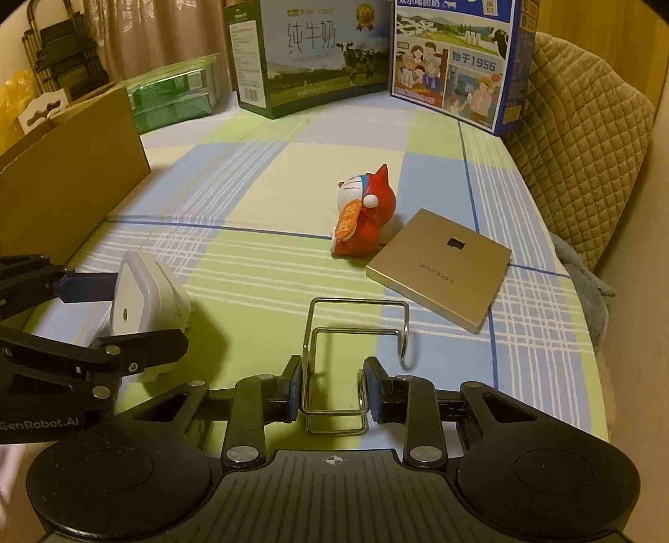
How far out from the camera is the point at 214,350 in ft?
0.609

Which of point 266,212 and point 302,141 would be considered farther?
point 302,141

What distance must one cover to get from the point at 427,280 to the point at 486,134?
1.143 ft

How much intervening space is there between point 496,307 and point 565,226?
562 millimetres

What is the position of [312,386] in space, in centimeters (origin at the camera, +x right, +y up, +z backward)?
(-1.2, -5.5, -17.0)

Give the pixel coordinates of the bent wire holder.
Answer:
[335,368]

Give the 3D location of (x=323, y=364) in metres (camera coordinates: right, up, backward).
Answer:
(-0.007, -0.044, -0.179)

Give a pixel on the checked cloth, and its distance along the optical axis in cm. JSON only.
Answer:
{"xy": [259, 259], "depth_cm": 23.7}

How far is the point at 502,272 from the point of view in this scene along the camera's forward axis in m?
0.211

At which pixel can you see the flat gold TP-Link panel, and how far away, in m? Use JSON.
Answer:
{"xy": [439, 267], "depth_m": 0.214}

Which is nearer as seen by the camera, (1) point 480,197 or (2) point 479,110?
(1) point 480,197

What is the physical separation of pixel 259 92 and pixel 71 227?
338 millimetres

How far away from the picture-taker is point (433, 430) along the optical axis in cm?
6.6

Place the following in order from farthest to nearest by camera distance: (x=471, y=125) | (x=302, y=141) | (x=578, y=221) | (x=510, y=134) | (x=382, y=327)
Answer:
(x=578, y=221), (x=510, y=134), (x=471, y=125), (x=302, y=141), (x=382, y=327)

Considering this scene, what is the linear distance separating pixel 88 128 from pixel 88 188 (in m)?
0.068

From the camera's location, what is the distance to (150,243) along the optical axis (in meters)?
0.257

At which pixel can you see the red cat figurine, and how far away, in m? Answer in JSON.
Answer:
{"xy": [360, 222], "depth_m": 0.211}

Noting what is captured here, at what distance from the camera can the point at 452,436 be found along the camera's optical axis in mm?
131

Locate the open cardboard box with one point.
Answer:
(62, 167)

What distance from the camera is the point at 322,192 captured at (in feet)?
0.958

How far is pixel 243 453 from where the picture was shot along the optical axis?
2.25 inches

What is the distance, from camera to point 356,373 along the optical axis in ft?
0.572
